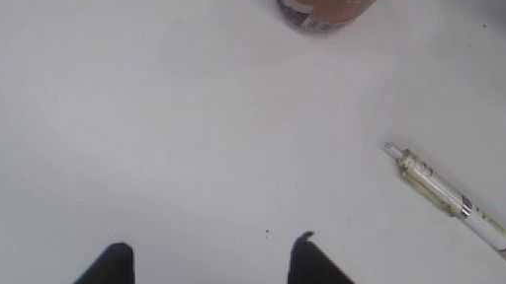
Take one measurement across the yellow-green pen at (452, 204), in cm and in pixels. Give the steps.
Real size ~ 1.6 cm
Endpoints: (445, 214), (462, 193)
Apparent size = sqrt((462 - 445)**2 + (214 - 193)**2) = 27 px
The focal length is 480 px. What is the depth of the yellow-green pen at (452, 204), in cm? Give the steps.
Depth = focal length * real size / apparent size = 480 * 1.6 / 27 = 28.4 cm
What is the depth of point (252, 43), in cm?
30.0
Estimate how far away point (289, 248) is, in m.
0.290
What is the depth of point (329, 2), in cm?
25.4
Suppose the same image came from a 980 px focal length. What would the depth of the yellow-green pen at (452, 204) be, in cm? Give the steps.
Depth = focal length * real size / apparent size = 980 * 1.6 / 27 = 58.1 cm
